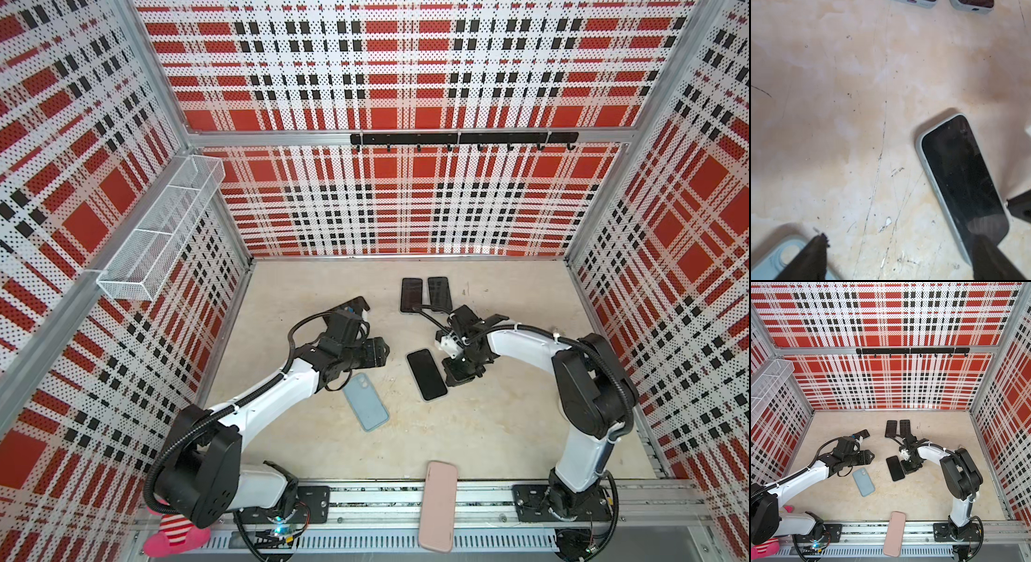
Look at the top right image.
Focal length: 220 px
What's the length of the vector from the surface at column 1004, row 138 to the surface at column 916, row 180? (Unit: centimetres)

about 14.4 cm

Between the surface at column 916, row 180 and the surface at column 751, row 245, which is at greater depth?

the surface at column 916, row 180

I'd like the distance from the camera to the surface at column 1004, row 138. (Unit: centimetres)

about 28.6 cm

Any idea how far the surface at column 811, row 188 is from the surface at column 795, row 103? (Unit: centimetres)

about 6.9 cm

